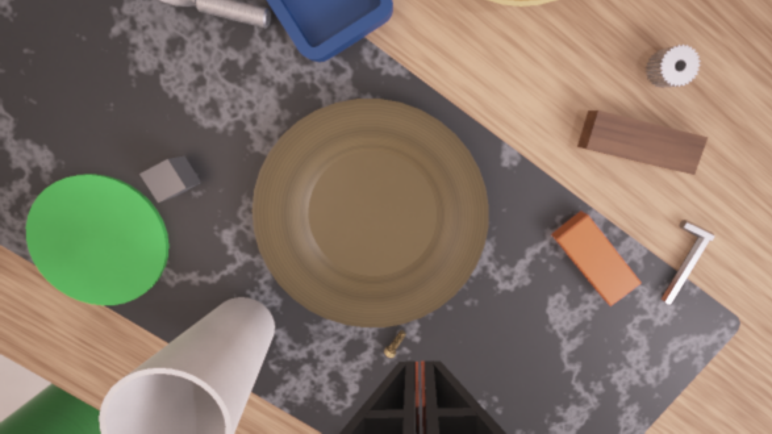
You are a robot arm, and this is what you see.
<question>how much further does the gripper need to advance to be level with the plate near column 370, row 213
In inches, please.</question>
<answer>approx. 8.8 inches</answer>
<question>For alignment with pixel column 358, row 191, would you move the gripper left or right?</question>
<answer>left</answer>
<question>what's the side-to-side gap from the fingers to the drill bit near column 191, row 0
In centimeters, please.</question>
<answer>14.5 centimeters to the left</answer>
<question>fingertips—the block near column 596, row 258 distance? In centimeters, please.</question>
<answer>approx. 25.7 centimeters</answer>
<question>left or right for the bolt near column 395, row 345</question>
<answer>left</answer>
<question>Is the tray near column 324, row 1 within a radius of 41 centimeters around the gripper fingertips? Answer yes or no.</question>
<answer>yes</answer>
